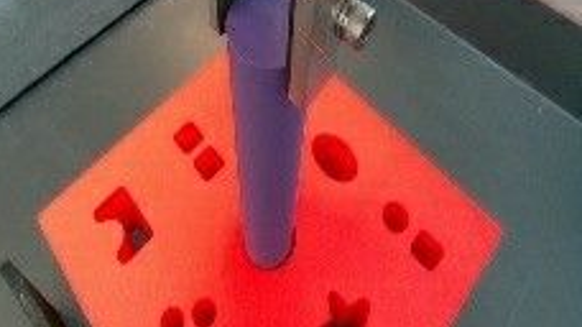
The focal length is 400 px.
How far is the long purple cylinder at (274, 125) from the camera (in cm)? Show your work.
Real size ≈ 2.9 cm
Opposite edges: (235, 129), (303, 123)
Size in the image = √((303 − 235)² + (129 − 123)²) = 68 px
Distance = focal length × real size ÷ size in the image = 400 × 2.9 ÷ 68 = 17.1 cm
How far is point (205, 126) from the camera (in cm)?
31.2
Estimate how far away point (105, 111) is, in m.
0.38
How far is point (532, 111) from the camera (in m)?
0.37
